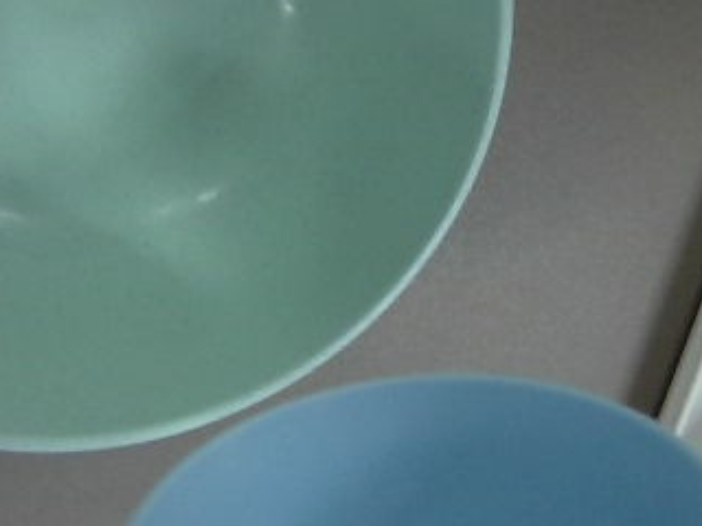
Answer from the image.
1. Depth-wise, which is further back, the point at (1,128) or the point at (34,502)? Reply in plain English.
Between the point at (1,128) and the point at (34,502), the one lying at greater depth is the point at (34,502).
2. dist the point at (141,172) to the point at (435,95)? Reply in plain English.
Going straight from the point at (141,172) to the point at (435,95) covers 6.5 cm.
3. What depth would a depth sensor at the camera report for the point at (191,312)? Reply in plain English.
In camera coordinates, the point at (191,312) has a depth of 21.6 cm.
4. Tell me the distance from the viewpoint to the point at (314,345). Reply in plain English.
Along the camera's viewing axis, the point at (314,345) is 20.6 cm out.
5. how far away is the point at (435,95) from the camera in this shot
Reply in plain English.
The camera sees the point at (435,95) at a depth of 20.5 cm.
